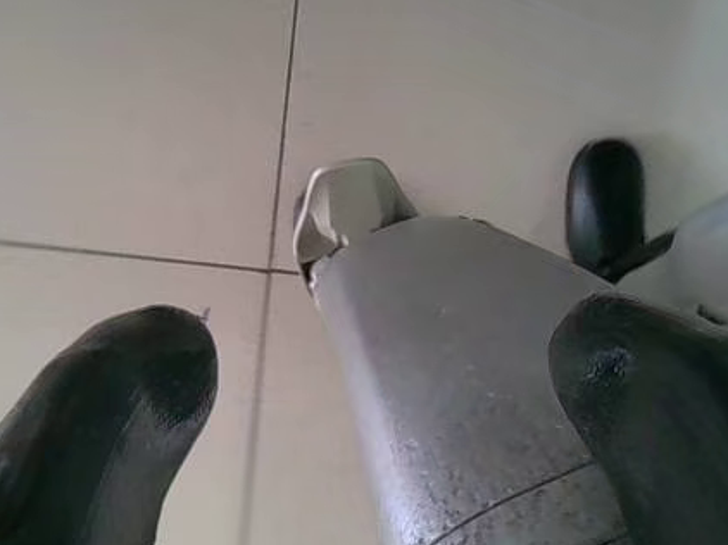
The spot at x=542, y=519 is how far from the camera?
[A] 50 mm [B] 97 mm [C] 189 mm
B

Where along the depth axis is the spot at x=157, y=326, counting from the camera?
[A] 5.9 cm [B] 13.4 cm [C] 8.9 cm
C

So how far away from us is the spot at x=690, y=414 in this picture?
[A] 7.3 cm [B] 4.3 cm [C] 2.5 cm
A

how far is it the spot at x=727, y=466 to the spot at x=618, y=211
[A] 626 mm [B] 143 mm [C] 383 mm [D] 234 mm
A

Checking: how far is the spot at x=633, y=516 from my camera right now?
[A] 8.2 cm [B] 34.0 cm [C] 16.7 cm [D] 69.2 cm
A

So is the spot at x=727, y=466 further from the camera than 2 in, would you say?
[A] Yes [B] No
A

